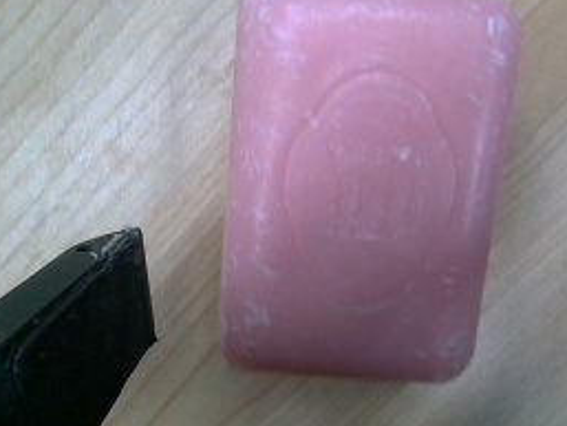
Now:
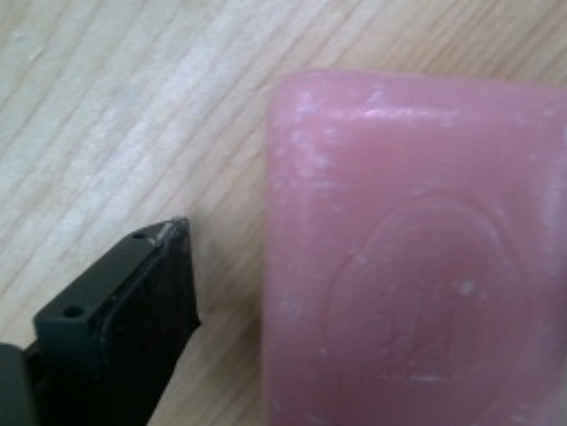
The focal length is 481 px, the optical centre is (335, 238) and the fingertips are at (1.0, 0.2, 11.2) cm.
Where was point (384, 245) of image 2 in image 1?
[334, 111]
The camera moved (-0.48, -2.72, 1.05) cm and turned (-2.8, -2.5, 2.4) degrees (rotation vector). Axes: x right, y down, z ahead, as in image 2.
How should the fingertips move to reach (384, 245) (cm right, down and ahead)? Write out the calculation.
Same point in image 1: (334, 111)
Lens distortion: small
With the camera's turn undone = (334, 111) rotated by (2.8, 2.5, -2.4) degrees = (349, 85)
Disparity in y = 85 - 245 = -160 px
Pixels from centre = 85 - 238 = -153 px
Depth = (focal length * move down - pixels from centre * move ahead) / disparity = (481 * (-2.72) - (-153) * 1.05) / (-160) = (-1308.32 - (-160.65)) / (-160) = -1147.67 / (-160) = 7.2 cm
Right of the camera = (x - centre x) * depth / focal length = (384 - 335) * 7.2 / 481 = 0.7 cm
Down from the camera = (y - centre y) * depth / focal length = (245 - 238) * 7.2 / 481 = 0.1 cm
Offset = (right, down, depth) - fingertips = (0.7, 0.1, 7.2) - (1.0, 0.2, 11.2) = (-0.3, -0.1, -4.0) cm
Between the fingers? maybe
